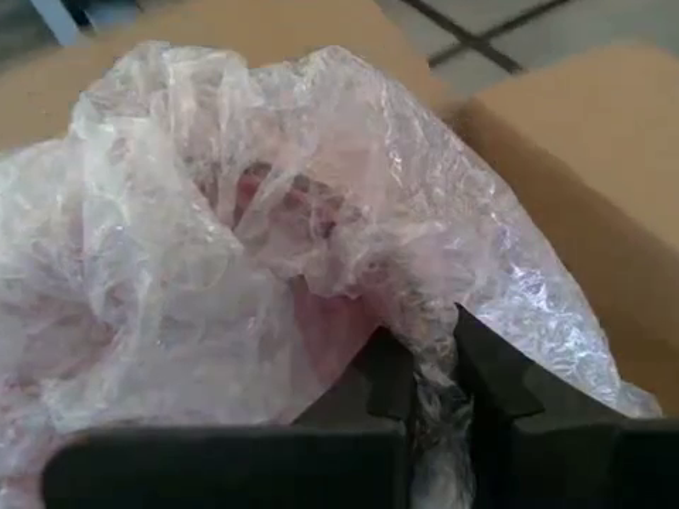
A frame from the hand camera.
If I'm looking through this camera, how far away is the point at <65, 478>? 0.036 m
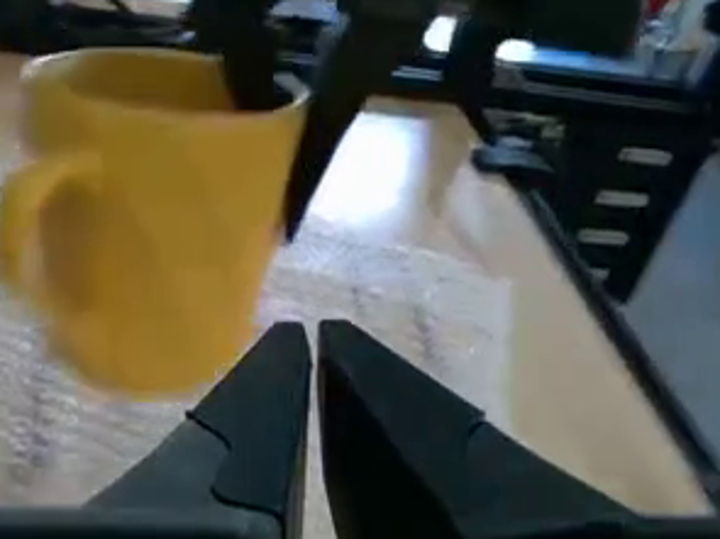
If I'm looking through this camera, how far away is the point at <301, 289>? 0.426 m
